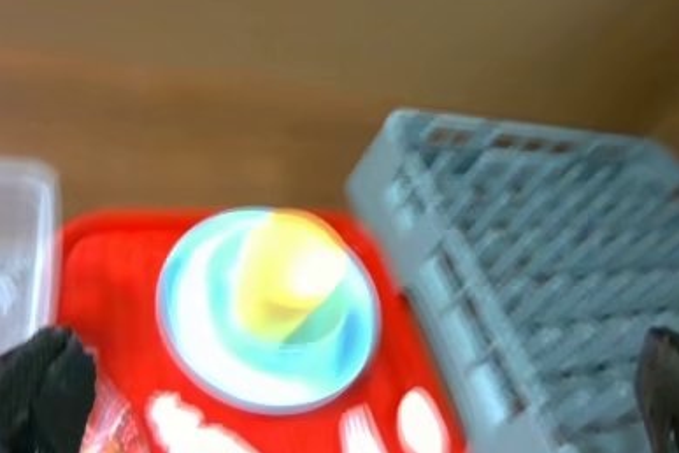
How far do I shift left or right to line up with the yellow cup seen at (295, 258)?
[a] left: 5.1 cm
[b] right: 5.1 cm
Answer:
[a] left: 5.1 cm
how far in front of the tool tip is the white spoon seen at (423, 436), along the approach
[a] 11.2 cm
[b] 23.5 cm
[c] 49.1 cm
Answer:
[b] 23.5 cm
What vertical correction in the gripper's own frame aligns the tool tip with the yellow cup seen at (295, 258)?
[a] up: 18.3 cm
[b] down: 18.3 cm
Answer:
[b] down: 18.3 cm
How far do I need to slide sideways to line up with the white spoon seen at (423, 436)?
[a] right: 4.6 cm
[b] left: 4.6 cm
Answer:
[a] right: 4.6 cm
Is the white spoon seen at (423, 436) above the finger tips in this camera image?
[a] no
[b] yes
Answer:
[a] no
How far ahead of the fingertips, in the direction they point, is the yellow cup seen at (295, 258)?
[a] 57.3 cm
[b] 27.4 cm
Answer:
[b] 27.4 cm
